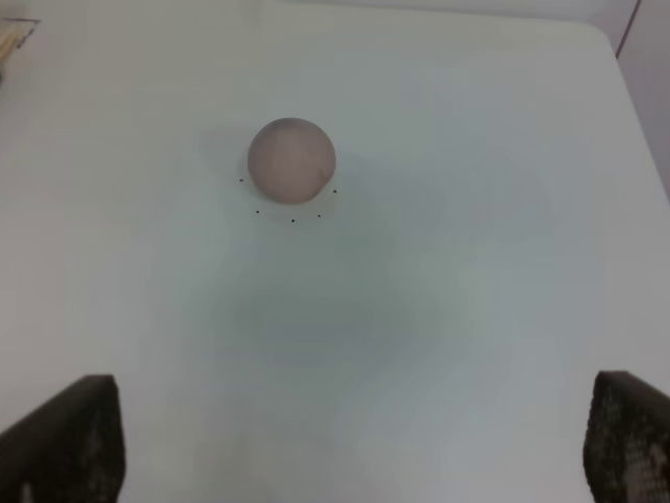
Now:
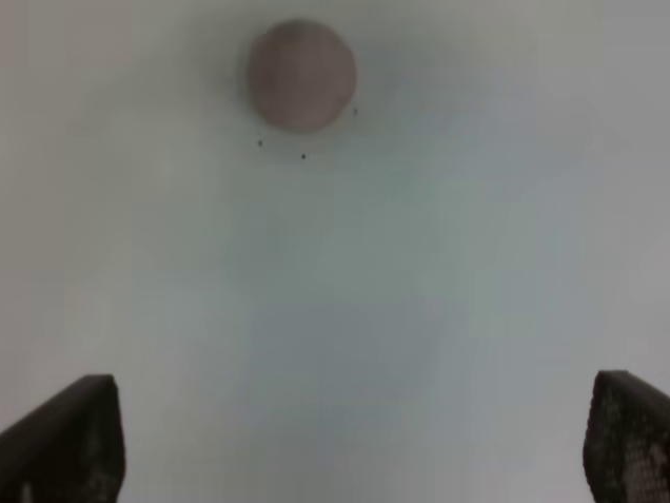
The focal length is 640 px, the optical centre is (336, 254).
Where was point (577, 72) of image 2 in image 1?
[511, 168]
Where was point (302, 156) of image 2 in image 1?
[292, 220]
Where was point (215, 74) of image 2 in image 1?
[223, 168]
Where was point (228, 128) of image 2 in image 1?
[231, 202]
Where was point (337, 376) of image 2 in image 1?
[321, 381]
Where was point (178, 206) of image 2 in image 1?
[187, 255]
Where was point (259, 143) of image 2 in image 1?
[257, 212]
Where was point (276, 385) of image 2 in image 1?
[266, 388]
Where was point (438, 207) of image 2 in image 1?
[406, 256]
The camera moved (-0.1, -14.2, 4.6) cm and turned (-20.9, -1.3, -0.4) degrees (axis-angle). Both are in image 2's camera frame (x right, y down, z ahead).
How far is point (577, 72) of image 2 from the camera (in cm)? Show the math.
In image 1: (511, 168)
Lens distortion: small
Without the rotation = (511, 168) rotated by (20.9, 1.3, 0.4) degrees = (552, -94)
Shift in y = -94 − 72 = -166 px
Pixels from centre = -94 − 254 = -348 px
Depth = (focal length × move down − pixels from centre × move ahead) / shift = (640 × (-14.2) − (-348) × 4.6) / (-166) = (-9088 − (-1600.8)) / (-166) = -7487.2 / (-166) = 45.1 cm
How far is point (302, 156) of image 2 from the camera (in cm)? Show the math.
In image 1: (292, 220)
Lens distortion: small
Without the rotation = (292, 220) rotated by (20.9, 1.3, 0.4) degrees = (304, -30)
Shift in y = -30 − 156 = -186 px
Pixels from centre = -30 − 254 = -284 px
Depth = (focal length × move down − pixels from centre × move ahead) / shift = (640 × (-14.2) − (-284) × 4.6) / (-186) = (-9088 − (-1306.4)) / (-186) = -7781.6 / (-186) = 41.8 cm
